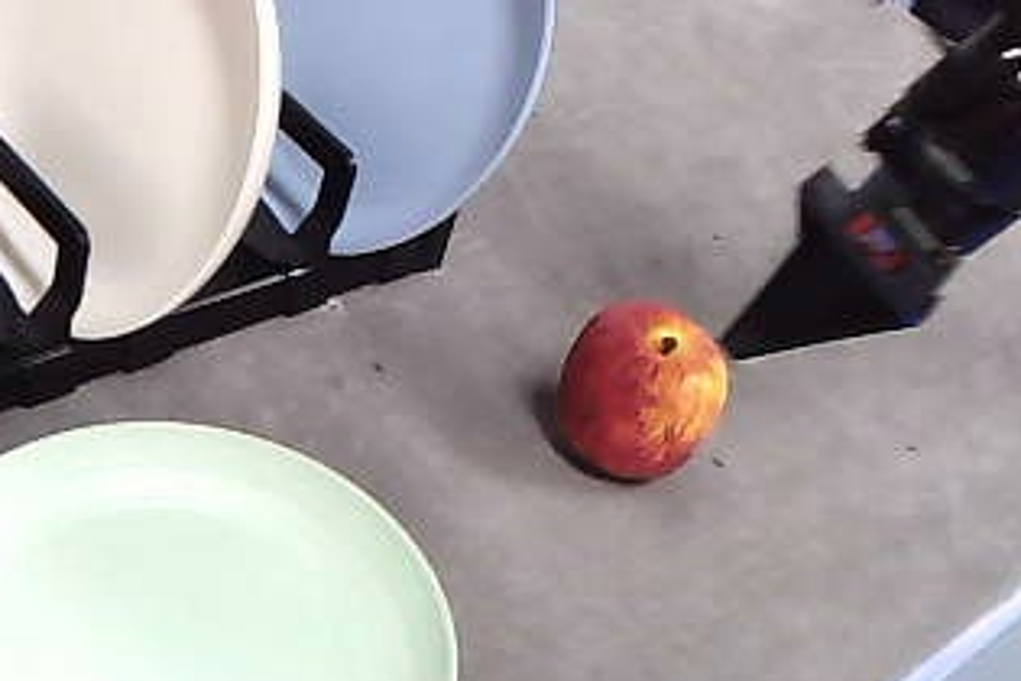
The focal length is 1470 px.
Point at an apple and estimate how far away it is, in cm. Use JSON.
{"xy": [643, 377], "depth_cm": 61.8}
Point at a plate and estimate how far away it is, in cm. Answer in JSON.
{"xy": [189, 582], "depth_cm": 55.2}
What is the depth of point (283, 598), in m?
0.557
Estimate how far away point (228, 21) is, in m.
0.558
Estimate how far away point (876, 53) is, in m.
1.010
